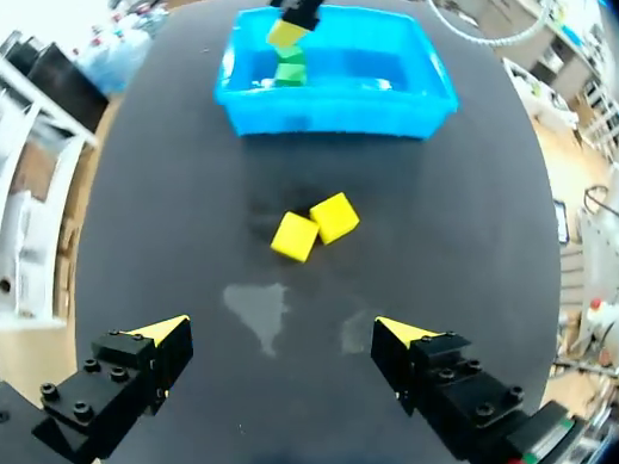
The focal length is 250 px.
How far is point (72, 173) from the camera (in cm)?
101.5
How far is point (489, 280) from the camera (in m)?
0.202
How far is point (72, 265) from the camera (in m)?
1.025
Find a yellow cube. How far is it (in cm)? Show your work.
Location: (334, 215)
Opposite edges: (324, 200), (343, 234)
Size in the image = √((343 - 324)² + (234 - 200)²) = 39 px
Actual size ≈ 3.2 cm
Depth = focal length × actual size / size in the image = 250 × 3.2 / 39 = 20.5 cm
